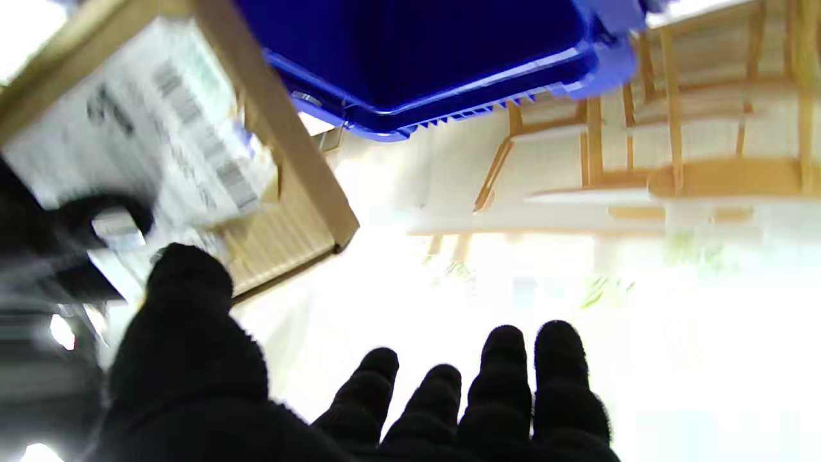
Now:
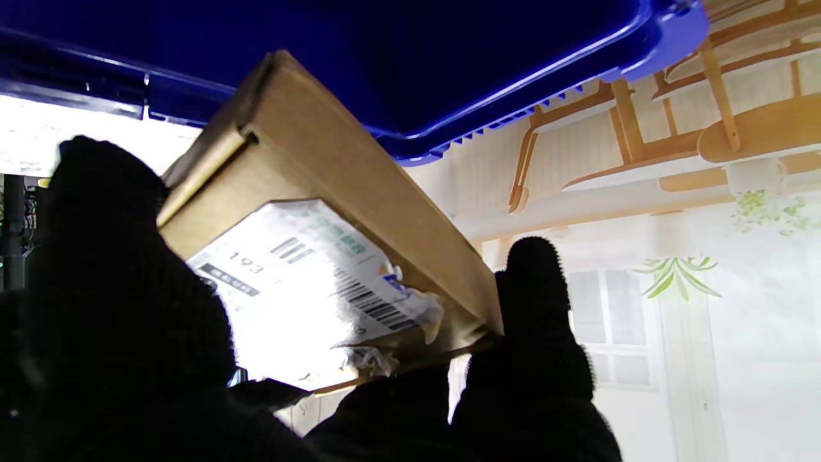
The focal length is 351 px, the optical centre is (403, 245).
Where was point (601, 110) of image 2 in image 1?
[573, 133]
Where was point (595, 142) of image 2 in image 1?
[562, 162]
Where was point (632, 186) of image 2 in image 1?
[585, 207]
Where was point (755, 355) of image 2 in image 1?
[655, 375]
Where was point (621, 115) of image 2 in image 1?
[589, 141]
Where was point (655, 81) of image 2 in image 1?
[625, 117]
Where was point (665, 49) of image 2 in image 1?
[601, 76]
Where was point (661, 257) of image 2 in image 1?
[595, 275]
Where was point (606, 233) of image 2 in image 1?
[553, 246]
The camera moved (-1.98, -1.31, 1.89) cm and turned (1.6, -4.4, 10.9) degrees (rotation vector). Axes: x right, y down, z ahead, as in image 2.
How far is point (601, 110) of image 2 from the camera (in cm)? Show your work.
Match in image 1: (573, 133)
Lens distortion: small
Corrected for the turn = (573, 133) rotated by (-1.6, 4.4, -10.9) degrees = (581, 106)
Disparity in x = 581 - 601 = -20 px
Pixels from centre = 581 - 403 = 178 px
Depth = (focal length × move right - pixels from centre × move ahead) / disparity = (351 × (-1.98) - 178 × 1.89) / (-20) = (-694.98 - 336.42) / (-20) = -1031.4 / (-20) = 51.6 cm
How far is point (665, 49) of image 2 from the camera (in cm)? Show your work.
Match in image 1: (601, 76)
Lens distortion: small
Corrected for the turn = (601, 76) rotated by (-1.6, 4.4, -10.9) degrees = (598, 43)
Disparity in x = 598 - 665 = -67 px
Pixels from centre = 598 - 403 = 195 px
Depth = (focal length × move right - pixels from centre × move ahead) / disparity = (351 × (-1.98) - 195 × 1.89) / (-67) = (-694.98 - 368.55) / (-67) = -1063.53 / (-67) = 15.9 cm
